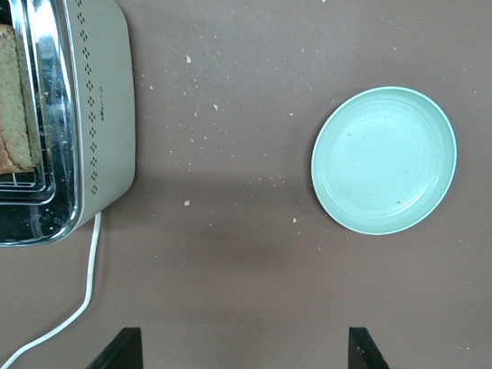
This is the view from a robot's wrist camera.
If this photo were cut into a left photo and a right photo, which one, left or right, would the slice at <4, 147> mostly be missing from?
right
If this image were projected onto a see-through screen, is the toaster at <70, 26> on the right or left for viewers on the projector's side?
left
